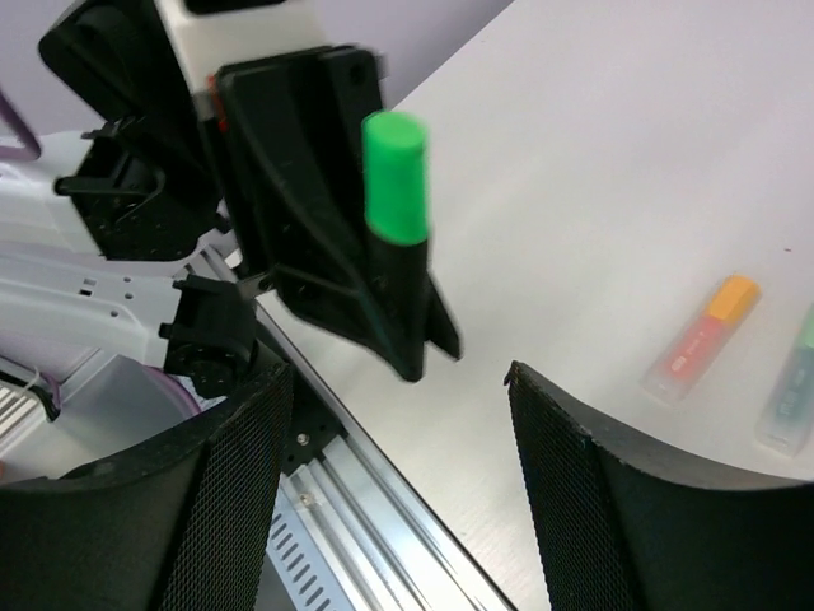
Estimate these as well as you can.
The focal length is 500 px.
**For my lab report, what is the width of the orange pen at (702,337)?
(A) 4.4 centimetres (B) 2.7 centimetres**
(B)

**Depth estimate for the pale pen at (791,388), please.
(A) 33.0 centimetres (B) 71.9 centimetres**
(A)

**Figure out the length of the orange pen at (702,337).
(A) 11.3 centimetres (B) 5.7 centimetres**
(A)

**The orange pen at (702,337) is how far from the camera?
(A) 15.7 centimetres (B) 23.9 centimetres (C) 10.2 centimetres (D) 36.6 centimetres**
(D)

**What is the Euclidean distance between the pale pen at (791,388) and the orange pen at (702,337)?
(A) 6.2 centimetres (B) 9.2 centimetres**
(A)

